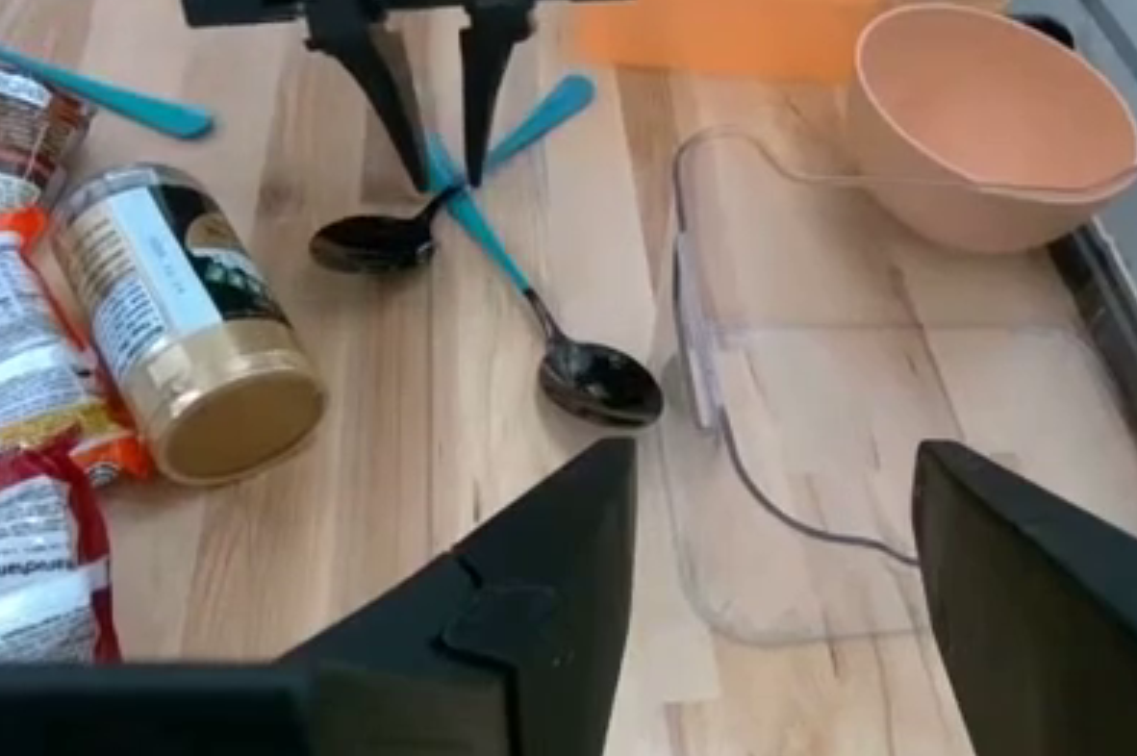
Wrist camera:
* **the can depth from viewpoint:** 301 mm
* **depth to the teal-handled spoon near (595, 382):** 372 mm
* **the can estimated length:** 122 mm
